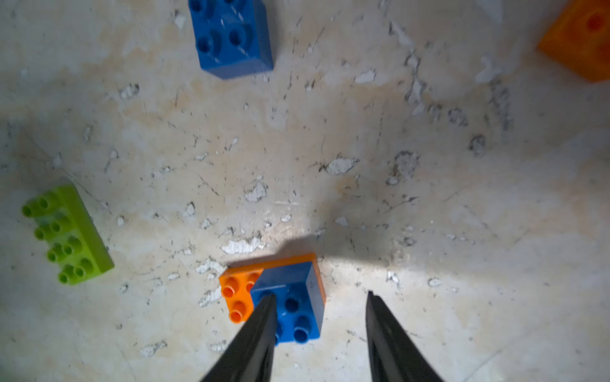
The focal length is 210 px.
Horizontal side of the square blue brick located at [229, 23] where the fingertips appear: right
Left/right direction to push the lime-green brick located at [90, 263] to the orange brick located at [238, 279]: right.
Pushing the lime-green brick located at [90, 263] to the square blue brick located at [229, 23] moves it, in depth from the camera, closer
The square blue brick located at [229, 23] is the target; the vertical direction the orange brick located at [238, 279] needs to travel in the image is up.
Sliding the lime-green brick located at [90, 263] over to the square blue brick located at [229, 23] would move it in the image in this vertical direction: up.
